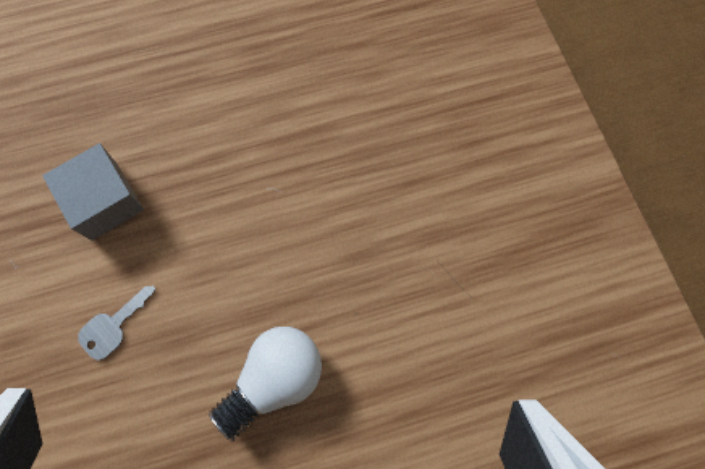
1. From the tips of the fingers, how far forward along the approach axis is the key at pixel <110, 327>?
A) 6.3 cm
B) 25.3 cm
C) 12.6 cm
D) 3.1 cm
C
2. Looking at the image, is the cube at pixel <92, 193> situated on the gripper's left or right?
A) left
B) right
A
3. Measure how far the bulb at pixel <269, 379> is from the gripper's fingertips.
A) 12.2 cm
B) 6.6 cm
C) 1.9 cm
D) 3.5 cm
A
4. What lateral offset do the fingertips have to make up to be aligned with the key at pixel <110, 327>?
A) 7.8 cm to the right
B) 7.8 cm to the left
B
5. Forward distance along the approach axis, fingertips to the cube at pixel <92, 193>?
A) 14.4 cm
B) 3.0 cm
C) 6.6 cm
A
